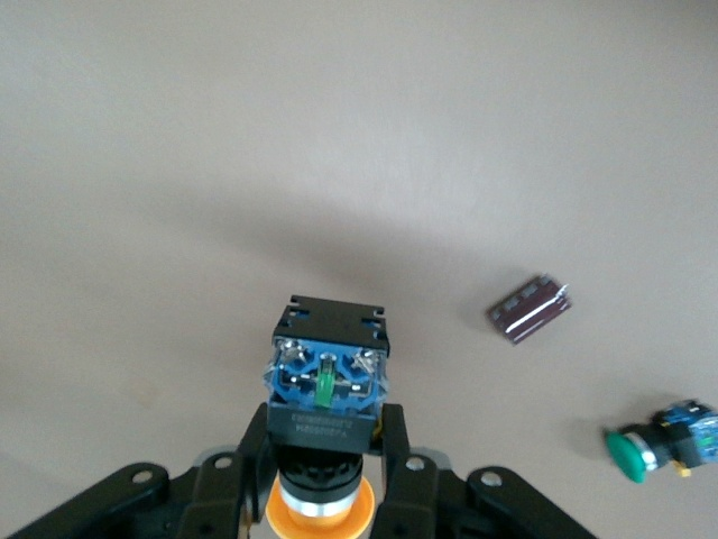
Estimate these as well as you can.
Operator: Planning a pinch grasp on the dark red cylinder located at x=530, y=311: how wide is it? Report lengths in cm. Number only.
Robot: 3.3
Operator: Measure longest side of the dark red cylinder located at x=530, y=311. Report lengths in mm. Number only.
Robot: 58
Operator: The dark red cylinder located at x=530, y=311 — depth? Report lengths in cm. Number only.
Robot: 31.4
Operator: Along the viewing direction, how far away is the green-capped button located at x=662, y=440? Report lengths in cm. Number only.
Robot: 32.8
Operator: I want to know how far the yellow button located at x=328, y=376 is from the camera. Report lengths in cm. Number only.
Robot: 13.4
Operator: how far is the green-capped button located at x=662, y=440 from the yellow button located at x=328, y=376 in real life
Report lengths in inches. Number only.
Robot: 12.7
